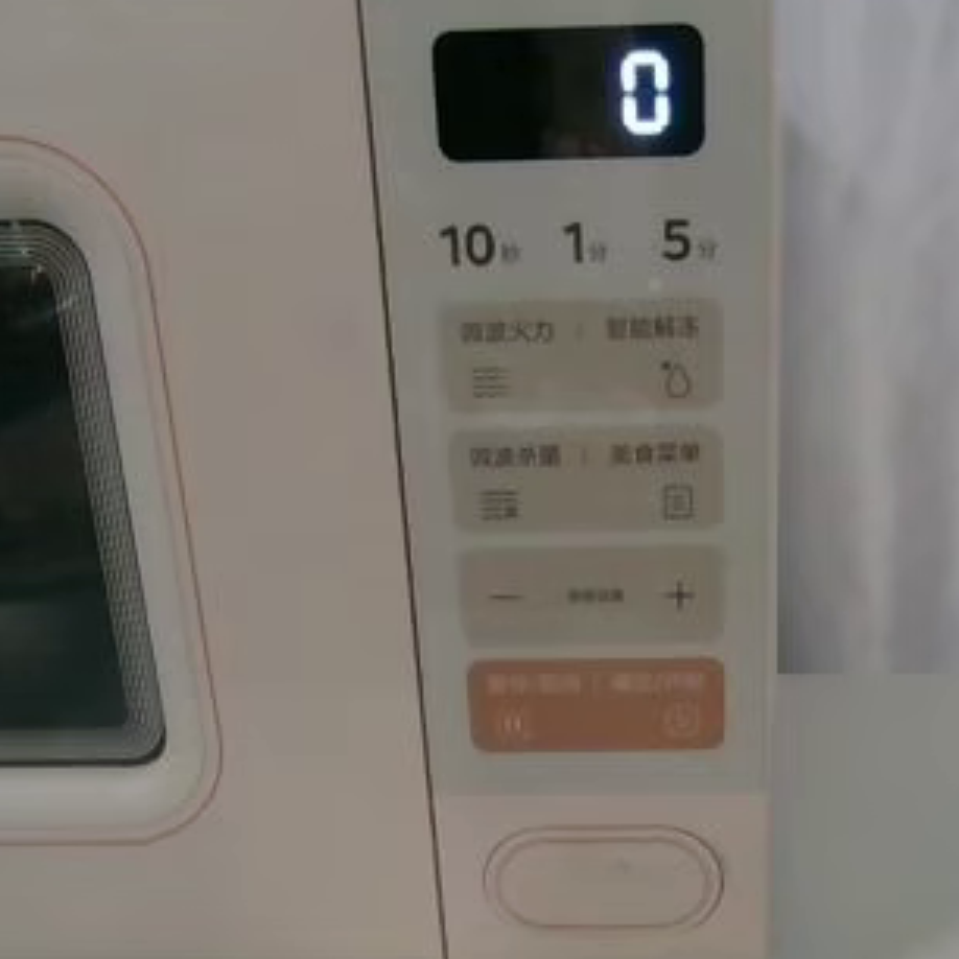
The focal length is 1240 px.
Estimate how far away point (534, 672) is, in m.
0.28
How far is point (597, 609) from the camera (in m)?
0.27
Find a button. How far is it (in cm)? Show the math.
Location: (609, 882)
Endpoints: (487, 880), (722, 880)
Apparent size = 722 - 487 = 235 px
Real size ≈ 5.7 cm
Depth = focal length * real size / apparent size = 1240 * 5.7 / 235 = 30.1 cm
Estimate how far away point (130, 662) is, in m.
0.29
